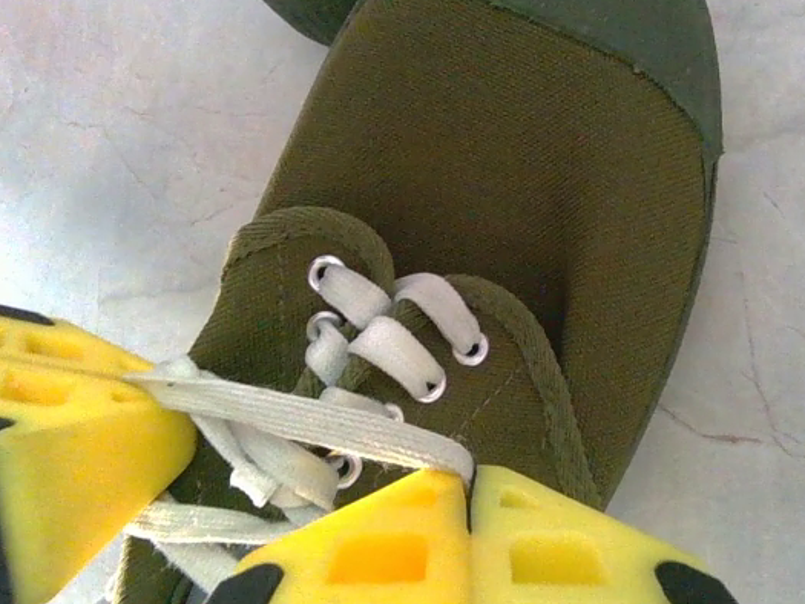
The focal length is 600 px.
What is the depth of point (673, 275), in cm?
12.4
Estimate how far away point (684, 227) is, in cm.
12.5
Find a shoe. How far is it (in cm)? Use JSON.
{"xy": [508, 132], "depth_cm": 12.8}
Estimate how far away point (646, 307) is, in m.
0.124
